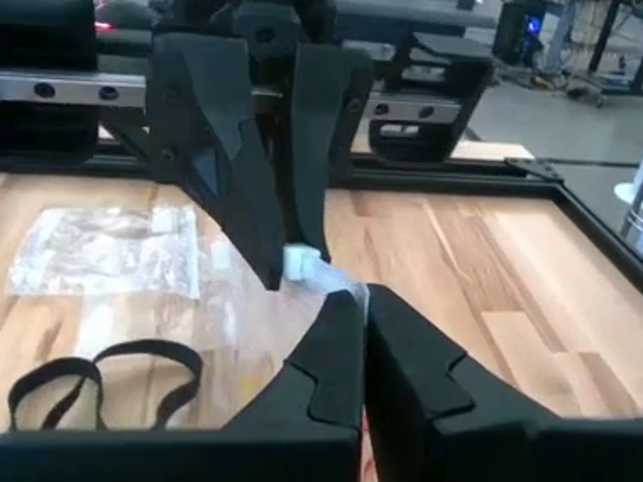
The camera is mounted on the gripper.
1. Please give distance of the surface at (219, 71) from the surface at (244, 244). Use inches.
Somewhere around 2.1 inches.
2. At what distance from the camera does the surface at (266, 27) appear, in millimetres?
The surface at (266, 27) sits about 191 millimetres away.
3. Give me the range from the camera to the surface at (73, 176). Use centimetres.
63.5 centimetres or so.
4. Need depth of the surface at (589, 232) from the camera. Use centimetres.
I'd say 64.6 centimetres.
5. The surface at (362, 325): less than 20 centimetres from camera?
yes
